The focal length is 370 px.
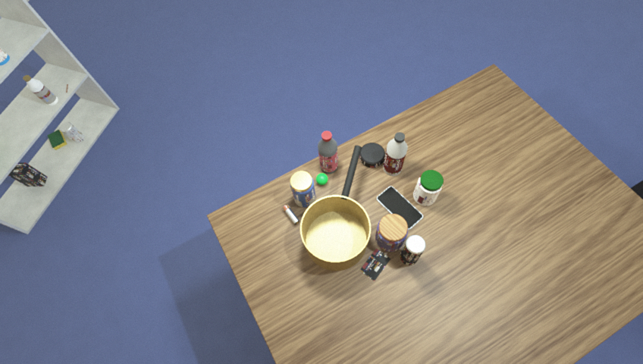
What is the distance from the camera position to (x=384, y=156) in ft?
4.095

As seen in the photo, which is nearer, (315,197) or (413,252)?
(413,252)

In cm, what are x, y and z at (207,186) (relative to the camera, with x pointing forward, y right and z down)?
(197.8, -60.6, 2.6)

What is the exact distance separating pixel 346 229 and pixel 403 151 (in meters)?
0.298

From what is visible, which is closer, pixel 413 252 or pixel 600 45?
pixel 413 252

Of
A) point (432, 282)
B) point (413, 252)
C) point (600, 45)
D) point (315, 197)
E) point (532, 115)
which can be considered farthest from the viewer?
point (600, 45)

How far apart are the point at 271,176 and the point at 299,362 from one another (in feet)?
3.683

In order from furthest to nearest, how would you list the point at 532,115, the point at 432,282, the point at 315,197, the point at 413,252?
the point at 532,115, the point at 315,197, the point at 432,282, the point at 413,252

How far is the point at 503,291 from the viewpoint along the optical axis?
1.066 metres

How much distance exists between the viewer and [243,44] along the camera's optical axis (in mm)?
2437

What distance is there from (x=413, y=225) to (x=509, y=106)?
0.598 m

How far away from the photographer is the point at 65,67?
6.551ft

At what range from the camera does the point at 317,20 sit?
2.497m

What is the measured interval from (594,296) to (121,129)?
2330mm

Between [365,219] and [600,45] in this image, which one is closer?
[365,219]

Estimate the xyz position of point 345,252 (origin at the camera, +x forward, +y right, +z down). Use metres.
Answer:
(1.138, 0.073, 0.216)

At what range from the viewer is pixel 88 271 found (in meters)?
1.806

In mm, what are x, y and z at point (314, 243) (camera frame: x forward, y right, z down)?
(1157, -22, 190)

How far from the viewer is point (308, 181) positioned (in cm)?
111.3

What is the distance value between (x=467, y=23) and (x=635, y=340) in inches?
75.80

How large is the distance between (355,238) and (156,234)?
1180mm

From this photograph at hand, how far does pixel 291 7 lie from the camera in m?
2.568

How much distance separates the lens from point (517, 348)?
0.999 m
